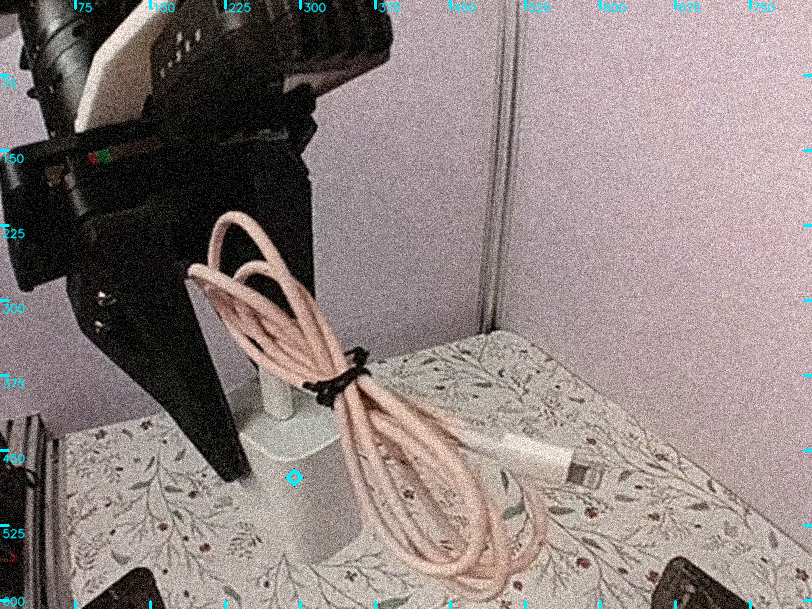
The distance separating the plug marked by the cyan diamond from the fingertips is 58 mm.
